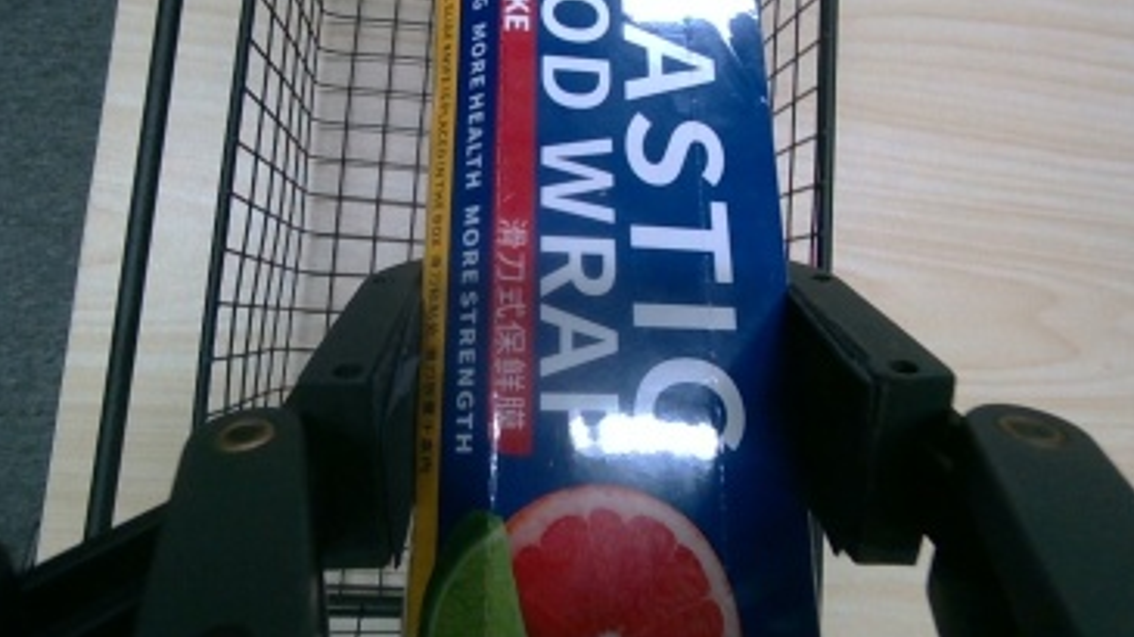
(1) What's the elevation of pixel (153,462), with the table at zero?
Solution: Its height is 0.0 centimetres.
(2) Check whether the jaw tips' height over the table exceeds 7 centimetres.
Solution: yes
